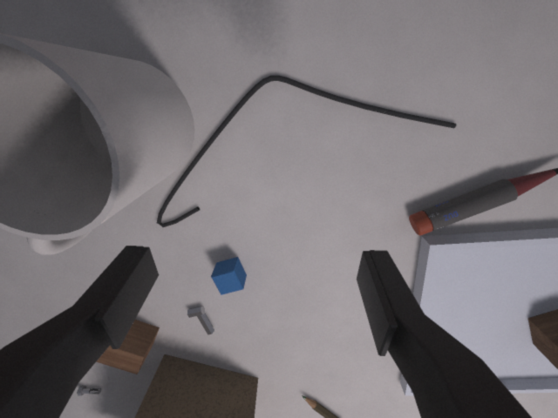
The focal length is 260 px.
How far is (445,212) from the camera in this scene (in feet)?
0.661

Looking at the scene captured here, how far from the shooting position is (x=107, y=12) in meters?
0.169

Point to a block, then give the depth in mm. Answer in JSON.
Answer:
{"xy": [132, 348], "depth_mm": 253}

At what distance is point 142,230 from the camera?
0.769 ft

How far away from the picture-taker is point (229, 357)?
0.981 ft

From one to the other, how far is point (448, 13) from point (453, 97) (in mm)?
51

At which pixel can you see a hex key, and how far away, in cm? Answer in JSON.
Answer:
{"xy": [201, 318], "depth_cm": 26.5}

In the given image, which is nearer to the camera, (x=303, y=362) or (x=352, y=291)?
(x=352, y=291)

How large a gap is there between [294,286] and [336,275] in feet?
0.135

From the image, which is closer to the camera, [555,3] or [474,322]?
[555,3]

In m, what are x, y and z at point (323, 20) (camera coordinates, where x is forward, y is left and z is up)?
(0.168, -0.028, 0.119)

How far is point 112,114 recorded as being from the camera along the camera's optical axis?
0.108m

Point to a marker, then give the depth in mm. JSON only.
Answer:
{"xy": [476, 201], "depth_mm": 197}

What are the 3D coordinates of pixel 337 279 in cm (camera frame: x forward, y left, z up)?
(25.0, -5.6, -6.7)

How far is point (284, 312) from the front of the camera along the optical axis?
0.882ft

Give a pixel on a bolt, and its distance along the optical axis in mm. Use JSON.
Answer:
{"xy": [87, 390], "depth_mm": 322}

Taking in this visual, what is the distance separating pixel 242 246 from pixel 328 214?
3.20 inches

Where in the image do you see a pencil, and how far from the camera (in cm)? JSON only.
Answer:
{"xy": [319, 408], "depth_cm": 32.0}

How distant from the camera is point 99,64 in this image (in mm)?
120

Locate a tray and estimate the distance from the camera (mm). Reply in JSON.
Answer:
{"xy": [493, 299], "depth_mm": 250}

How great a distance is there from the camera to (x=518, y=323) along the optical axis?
0.859ft

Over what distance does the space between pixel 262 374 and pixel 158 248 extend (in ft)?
0.635

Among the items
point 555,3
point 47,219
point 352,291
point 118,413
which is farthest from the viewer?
point 118,413
